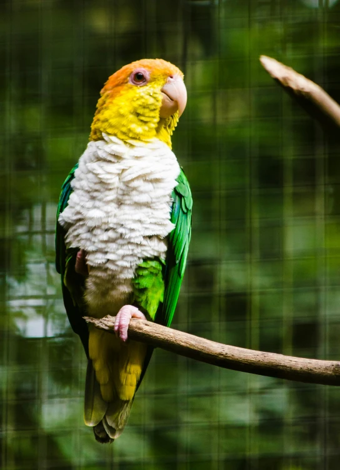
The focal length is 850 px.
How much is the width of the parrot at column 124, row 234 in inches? approx. 3.0 in
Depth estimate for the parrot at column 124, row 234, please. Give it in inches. approx. 19.0 in
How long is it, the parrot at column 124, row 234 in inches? approx. 8.9 in
